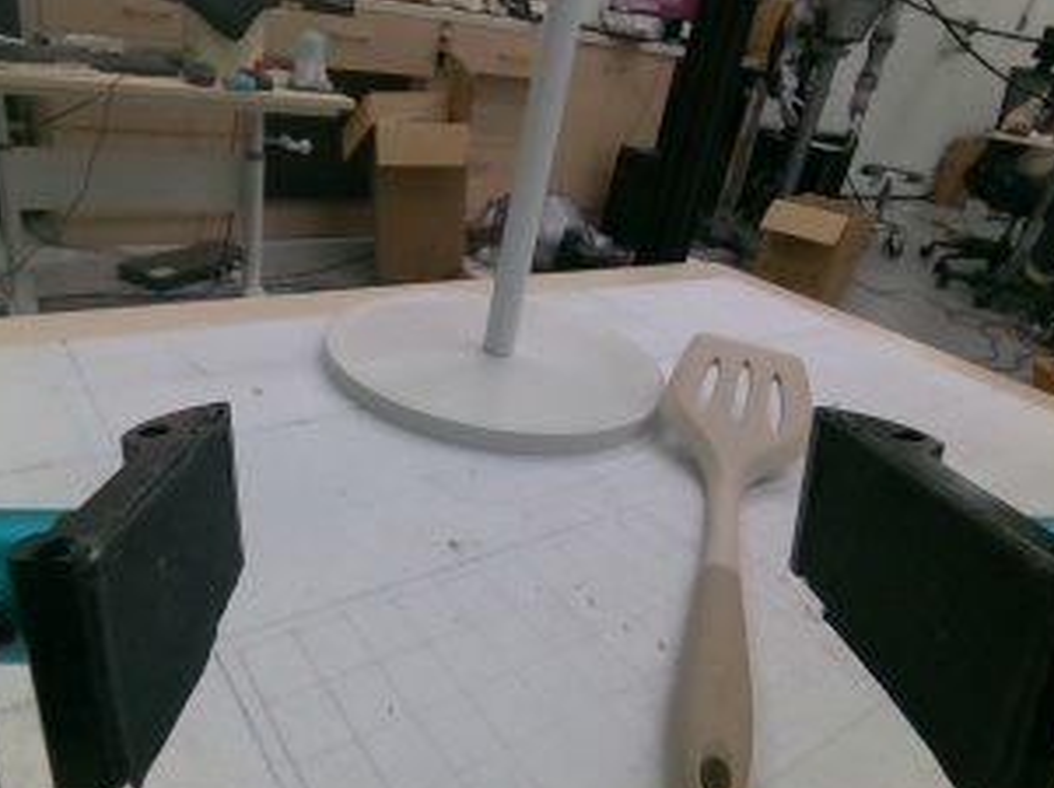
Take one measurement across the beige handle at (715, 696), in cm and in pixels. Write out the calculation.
True size ≈ 2.3 cm
Edges: (677, 696), (751, 696)
Apparent size = 751 − 677 = 74 px
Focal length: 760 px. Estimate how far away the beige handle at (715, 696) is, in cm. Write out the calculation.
Distance from the camera = focal length × true size / apparent size = 760 × 2.3 / 74 = 23.6 cm
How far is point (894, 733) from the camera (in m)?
0.255
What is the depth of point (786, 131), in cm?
360.9
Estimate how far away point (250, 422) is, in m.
0.381
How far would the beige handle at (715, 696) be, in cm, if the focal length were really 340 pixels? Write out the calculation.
Distance from the camera = focal length × true size / apparent size = 340 × 2.3 / 74 = 10.6 cm
